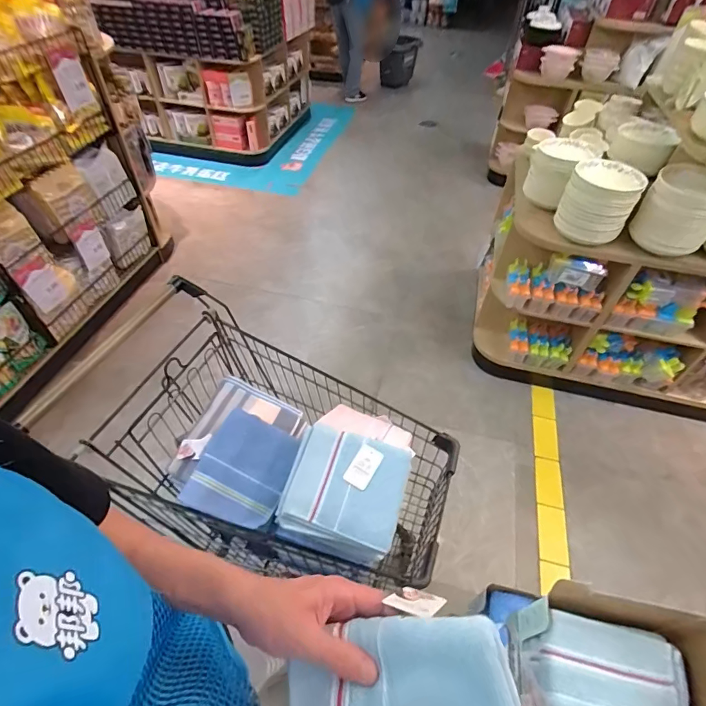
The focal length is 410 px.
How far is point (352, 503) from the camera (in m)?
0.664
